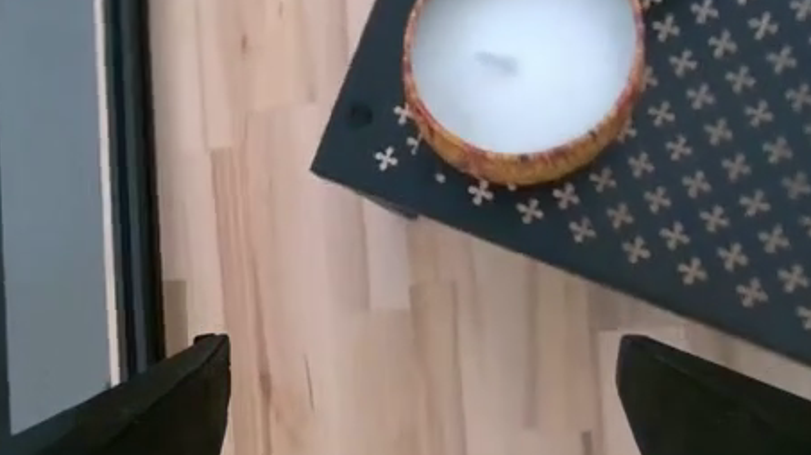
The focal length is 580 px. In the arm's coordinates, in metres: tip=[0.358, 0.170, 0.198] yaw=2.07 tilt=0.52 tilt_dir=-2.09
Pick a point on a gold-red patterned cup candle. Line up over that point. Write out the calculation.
Gold-red patterned cup candle: at (523, 54)
Where the gripper would land: (513, 332)
Error right in the picture ≈ 0.017 m
Error up in the picture ≈ 0.075 m
Picture right, in the arm's axes = (cos(yaw), sin(yaw)) = (cos(2.07), sin(2.07)) = (-0.479, 0.878)
Picture up, in the arm's axes = (-sin(yaw), cos(yaw)) = (-0.878, -0.479)
Move = error right × picture right + error up × picture up = 0.017 × (-0.479, 0.878) + 0.075 × (-0.878, -0.479) = (-0.074, -0.021) m
Goal = tip + move = (0.358, 0.170) + (-0.074, -0.021) = (0.284, 0.149) m
Length of the move = √((-0.074)² + (-0.021)²) = 0.077 m
Already lined up (within 0.02 m)? 0.077 ≥ 0.02, so no
